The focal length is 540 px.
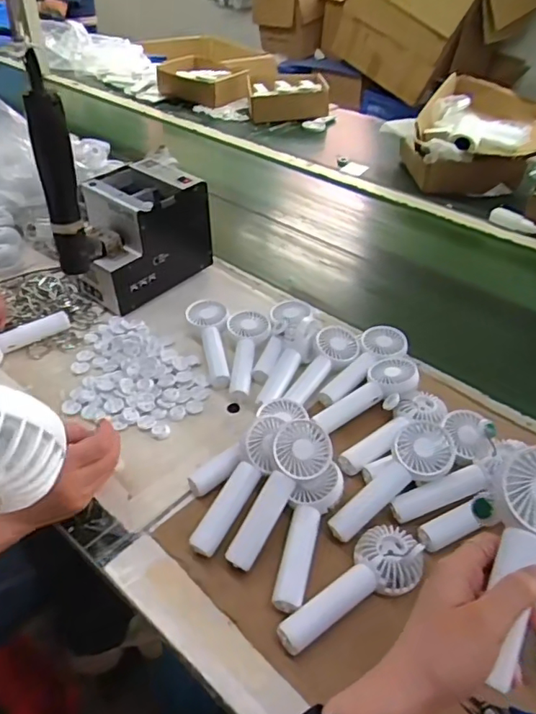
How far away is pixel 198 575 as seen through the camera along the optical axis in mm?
472

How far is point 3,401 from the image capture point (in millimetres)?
184

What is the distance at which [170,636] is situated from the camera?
1.431 feet

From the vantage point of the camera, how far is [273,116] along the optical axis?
139.3 cm

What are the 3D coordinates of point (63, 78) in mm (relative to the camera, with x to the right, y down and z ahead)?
(-625, -852, 1639)

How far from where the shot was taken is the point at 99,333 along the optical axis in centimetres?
71.7

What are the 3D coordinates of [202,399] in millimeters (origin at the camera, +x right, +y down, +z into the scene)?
(-77, 51, 633)

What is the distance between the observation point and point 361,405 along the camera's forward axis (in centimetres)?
60.1

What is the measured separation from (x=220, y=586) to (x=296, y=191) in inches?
33.38

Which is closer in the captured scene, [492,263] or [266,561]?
[266,561]

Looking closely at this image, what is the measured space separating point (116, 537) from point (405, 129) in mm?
1036

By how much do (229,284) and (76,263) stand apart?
0.810 ft

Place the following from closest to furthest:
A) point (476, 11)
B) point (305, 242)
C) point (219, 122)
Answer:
point (305, 242)
point (219, 122)
point (476, 11)

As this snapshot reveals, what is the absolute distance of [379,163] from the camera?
125.6cm

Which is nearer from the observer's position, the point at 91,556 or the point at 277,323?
the point at 91,556

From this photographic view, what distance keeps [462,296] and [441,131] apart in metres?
0.340

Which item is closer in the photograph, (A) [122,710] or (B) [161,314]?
(B) [161,314]

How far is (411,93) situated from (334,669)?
8.837 feet

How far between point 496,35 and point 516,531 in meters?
2.562

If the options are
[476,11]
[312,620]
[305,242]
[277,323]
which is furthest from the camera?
[476,11]

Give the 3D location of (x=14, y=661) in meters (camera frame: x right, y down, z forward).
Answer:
(-0.415, 0.499, 0.878)

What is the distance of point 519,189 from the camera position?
3.389 ft

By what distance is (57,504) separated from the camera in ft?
1.535
